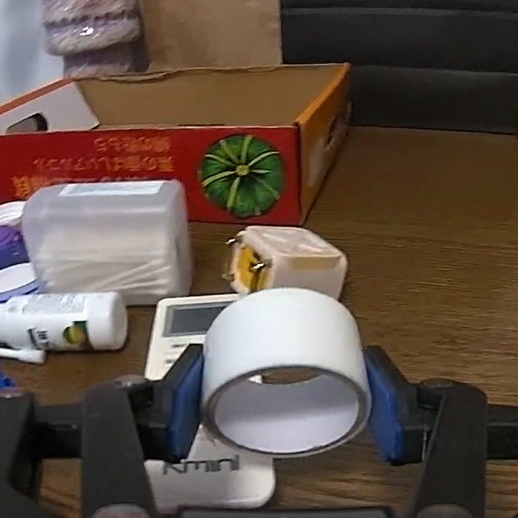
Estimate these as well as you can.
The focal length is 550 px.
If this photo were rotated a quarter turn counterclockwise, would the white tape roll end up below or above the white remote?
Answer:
above
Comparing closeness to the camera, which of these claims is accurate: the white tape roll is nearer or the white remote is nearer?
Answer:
the white tape roll is nearer
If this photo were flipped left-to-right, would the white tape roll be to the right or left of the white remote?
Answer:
left
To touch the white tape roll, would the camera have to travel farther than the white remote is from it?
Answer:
no
